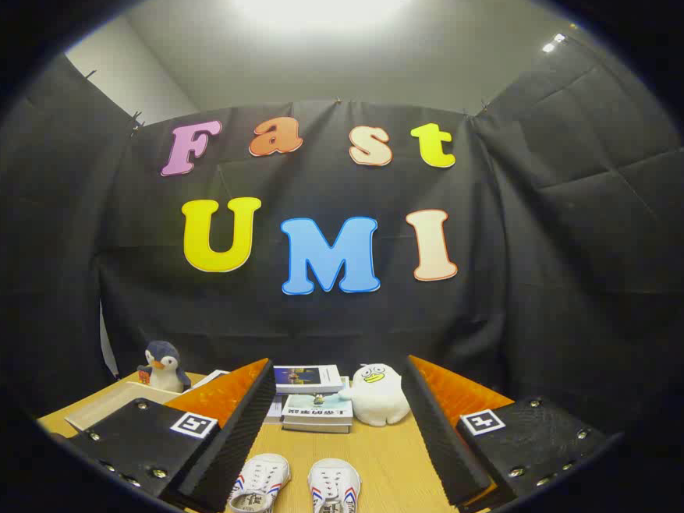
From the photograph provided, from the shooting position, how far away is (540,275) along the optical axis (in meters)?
0.72

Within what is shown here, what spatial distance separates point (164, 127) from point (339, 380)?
1.54 m

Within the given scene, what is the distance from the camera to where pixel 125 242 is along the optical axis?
0.86 m

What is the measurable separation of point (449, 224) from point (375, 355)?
2.179ft

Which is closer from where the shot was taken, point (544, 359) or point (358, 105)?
point (544, 359)

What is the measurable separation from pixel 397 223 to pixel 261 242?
1.734 ft

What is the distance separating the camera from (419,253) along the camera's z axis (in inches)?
37.61

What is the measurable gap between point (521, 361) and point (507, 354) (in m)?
0.09

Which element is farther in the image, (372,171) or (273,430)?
(372,171)

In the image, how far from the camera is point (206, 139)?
3.155ft

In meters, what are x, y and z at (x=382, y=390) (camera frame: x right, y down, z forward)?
(0.098, 0.364, 0.526)

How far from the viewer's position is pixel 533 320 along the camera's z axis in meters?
0.71

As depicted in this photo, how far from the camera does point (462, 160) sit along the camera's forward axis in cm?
98.9

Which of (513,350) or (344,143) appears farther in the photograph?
(344,143)

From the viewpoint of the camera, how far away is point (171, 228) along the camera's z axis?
2.961 ft

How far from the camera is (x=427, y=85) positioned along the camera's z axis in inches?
58.76

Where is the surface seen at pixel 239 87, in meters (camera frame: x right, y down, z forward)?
(-0.834, -1.612, 1.542)
